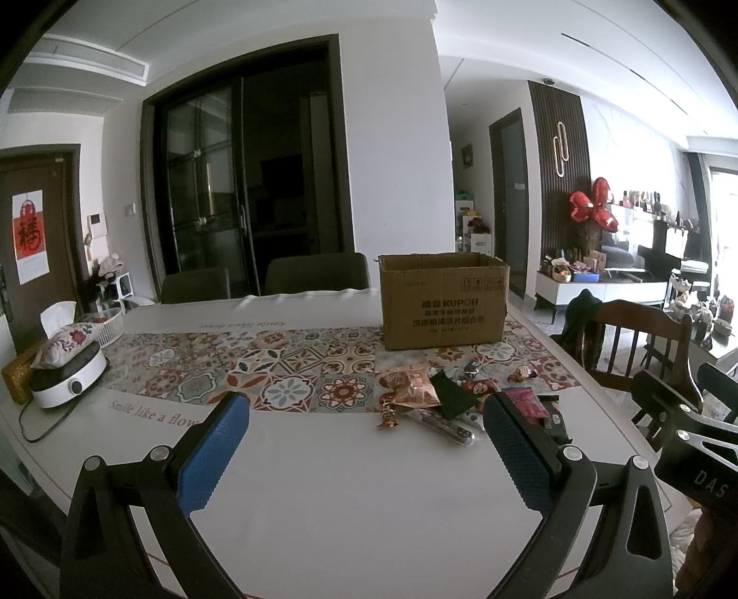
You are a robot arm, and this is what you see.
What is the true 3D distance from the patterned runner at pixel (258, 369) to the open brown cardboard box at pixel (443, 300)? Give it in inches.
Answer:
13.9 inches
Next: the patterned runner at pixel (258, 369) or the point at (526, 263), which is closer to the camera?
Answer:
the patterned runner at pixel (258, 369)
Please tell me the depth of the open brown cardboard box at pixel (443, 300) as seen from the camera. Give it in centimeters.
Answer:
47.6 centimeters
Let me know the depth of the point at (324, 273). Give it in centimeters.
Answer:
96.7 centimeters
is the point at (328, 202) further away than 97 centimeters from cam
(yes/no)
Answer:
yes
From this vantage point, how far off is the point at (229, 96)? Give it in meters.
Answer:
1.353 meters
